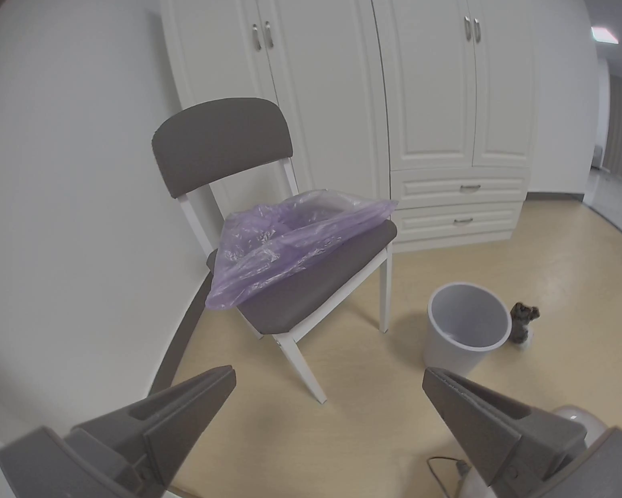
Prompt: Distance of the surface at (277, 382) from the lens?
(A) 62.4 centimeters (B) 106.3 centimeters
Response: (A)

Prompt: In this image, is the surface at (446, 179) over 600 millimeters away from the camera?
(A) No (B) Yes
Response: (B)

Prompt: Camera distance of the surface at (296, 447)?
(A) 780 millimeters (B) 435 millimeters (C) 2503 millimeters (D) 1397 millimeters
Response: (B)

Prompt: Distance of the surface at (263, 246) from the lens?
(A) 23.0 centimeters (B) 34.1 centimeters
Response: (B)

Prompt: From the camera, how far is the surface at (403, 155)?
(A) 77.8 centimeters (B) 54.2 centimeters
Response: (A)

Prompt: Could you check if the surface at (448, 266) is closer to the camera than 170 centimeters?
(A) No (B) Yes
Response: (B)

